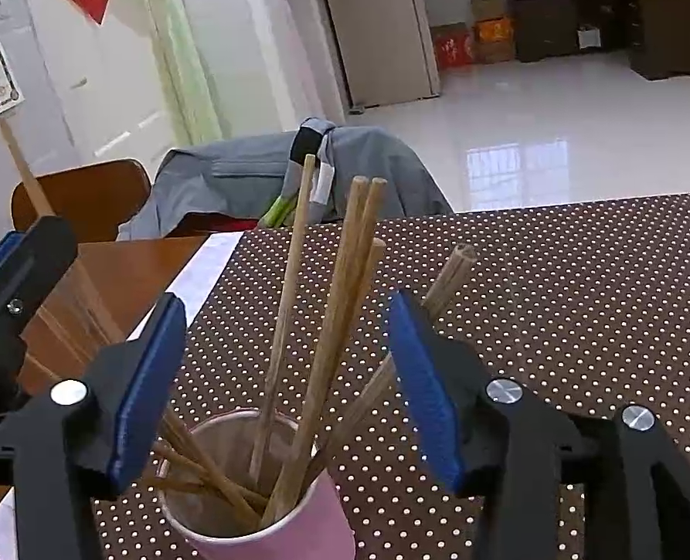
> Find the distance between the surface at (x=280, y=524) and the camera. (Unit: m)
0.185m
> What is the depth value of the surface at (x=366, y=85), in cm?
345.6cm
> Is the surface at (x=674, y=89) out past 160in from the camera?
no
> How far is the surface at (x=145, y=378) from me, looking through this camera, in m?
0.088m
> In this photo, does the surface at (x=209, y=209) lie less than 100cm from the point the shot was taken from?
yes
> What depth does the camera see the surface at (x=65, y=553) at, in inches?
1.9in
